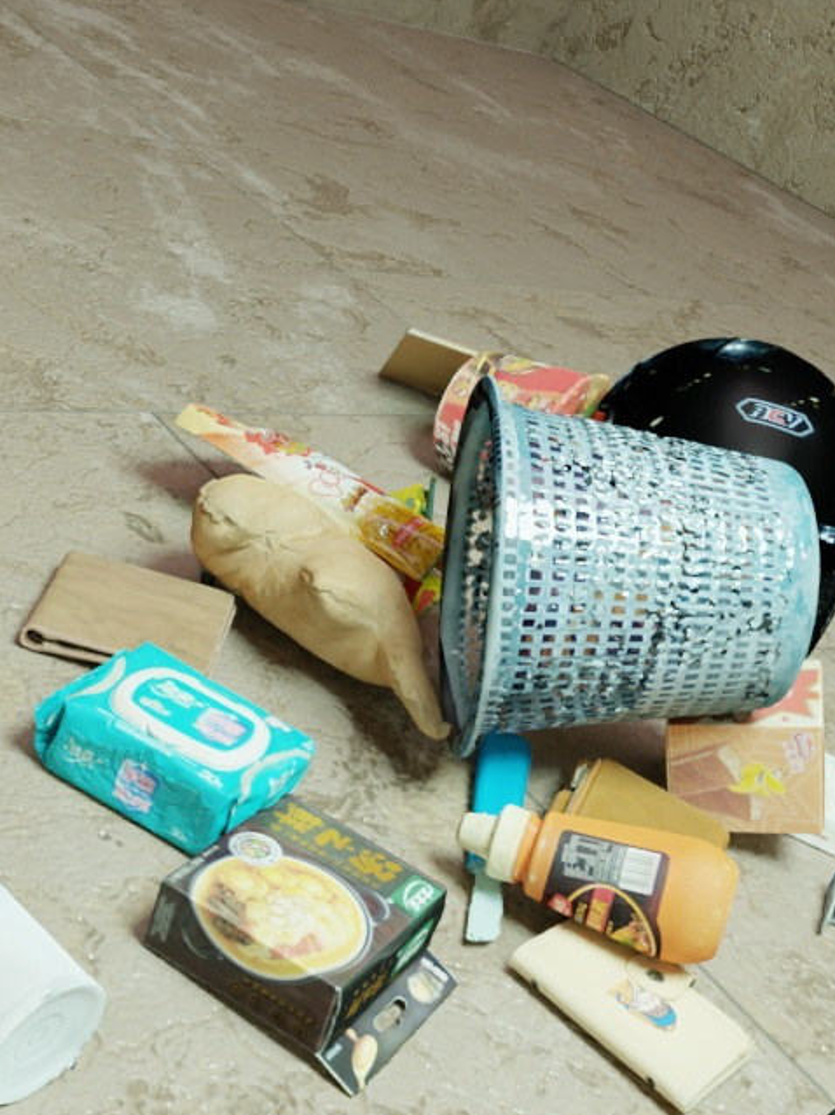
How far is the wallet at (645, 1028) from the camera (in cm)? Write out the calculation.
Edges: (549, 928), (727, 1080)
Actual size across the line of sight ≈ 12.2 cm
Apparent size = √((727 − 549)² + (1080 − 928)²) = 234 px
Focal length ≈ 1600 px
Distance from the camera = focal length × actual size / apparent size = 1600 × 12.2 / 234 = 83.4 cm
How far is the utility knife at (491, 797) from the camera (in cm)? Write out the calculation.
Edges: (507, 734), (478, 944)
Actual size across the line of sight ≈ 12.2 cm
Apparent size = √((507 − 478)² + (944 − 734)²) = 212 px
Distance from the camera = focal length × actual size / apparent size = 1600 × 12.2 / 212 = 92.1 cm
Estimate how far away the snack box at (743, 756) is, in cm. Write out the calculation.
Edges: (807, 659), (807, 834)
Actual size across the line of sight ≈ 11.1 cm
Apparent size = 834 − 659 = 175 px
Distance from the camera = focal length × actual size / apparent size = 1600 × 11.1 / 175 = 101.5 cm
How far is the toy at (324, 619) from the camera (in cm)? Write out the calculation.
Edges: (191, 522), (448, 725)
Actual size across the line of sight ≈ 20.6 cm
Apparent size = √((448 − 191)² + (725 − 522)²) = 328 px
Distance from the camera = focal length × actual size / apparent size = 1600 × 20.6 / 328 = 100.5 cm
